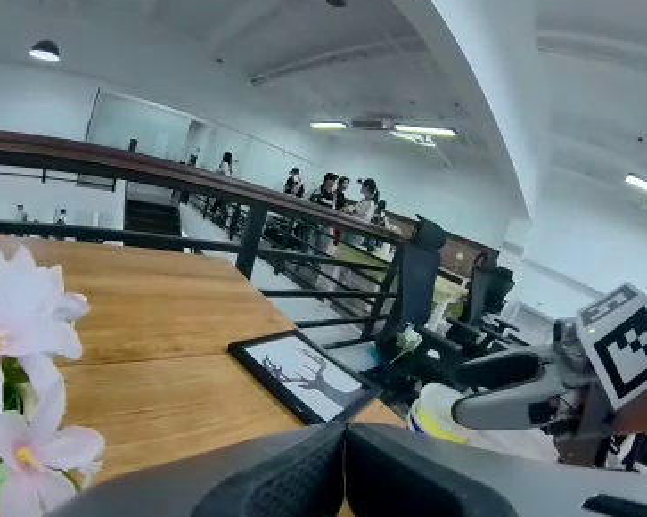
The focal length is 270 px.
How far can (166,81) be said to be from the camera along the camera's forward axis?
4.322 metres

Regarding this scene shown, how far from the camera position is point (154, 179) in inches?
27.92

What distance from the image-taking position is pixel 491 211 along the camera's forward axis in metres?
4.597

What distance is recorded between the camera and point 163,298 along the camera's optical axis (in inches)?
18.16

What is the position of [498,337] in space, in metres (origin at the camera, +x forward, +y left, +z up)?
(1.723, -1.308, -0.567)

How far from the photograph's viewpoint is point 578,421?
0.144 m

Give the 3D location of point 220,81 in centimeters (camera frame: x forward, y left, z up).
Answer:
(493.9, 209.4, 362.6)

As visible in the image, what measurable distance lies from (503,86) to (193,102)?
529.9cm

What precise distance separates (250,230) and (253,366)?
2.299ft

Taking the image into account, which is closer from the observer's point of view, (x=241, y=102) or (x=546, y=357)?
(x=546, y=357)

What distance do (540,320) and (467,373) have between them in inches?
199.08

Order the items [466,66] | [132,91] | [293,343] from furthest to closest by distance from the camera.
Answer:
[132,91] > [466,66] > [293,343]

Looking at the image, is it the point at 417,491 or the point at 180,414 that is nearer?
the point at 417,491

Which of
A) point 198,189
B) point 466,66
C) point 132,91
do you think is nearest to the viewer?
point 198,189

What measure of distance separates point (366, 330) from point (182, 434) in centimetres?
194.2

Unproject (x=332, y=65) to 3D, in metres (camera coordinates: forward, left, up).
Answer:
(4.121, -0.110, 3.255)

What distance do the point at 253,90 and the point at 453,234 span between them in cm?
514.5

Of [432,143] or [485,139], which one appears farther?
[432,143]

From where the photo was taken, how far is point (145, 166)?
67.8 cm

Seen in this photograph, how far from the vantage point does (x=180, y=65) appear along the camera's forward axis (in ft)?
14.104

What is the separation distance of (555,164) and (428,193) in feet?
8.158

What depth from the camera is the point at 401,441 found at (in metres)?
0.079

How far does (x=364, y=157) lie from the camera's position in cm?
593.9
